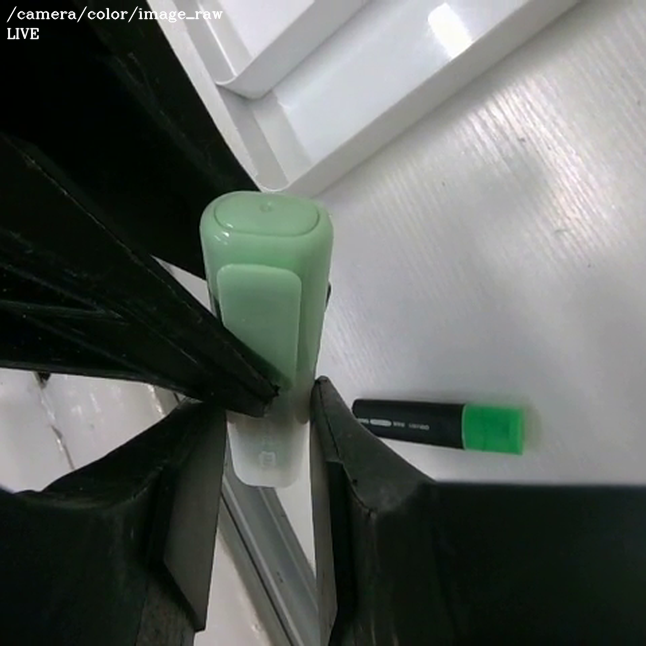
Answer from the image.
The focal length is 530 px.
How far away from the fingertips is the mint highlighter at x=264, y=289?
0.060 m.
